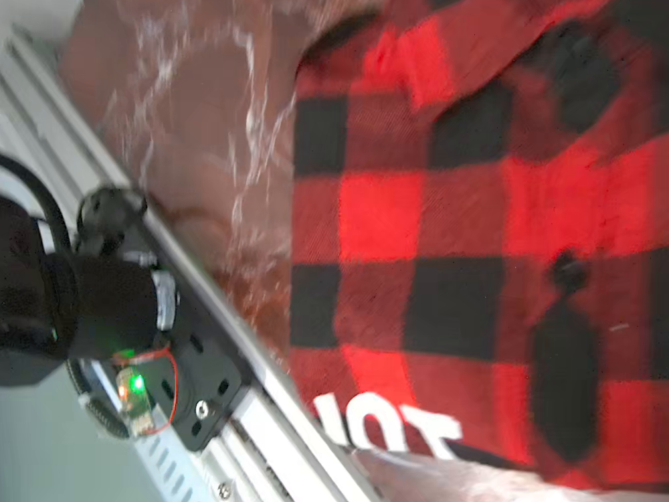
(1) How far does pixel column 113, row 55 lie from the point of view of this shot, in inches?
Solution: 16.1 in
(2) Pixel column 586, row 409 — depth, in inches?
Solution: 5.2 in
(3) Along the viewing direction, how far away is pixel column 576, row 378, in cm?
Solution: 13.5 cm
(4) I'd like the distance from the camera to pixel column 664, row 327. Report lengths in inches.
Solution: 4.7 in
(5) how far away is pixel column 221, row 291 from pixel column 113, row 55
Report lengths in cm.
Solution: 21.6 cm
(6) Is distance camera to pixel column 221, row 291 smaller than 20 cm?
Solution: no
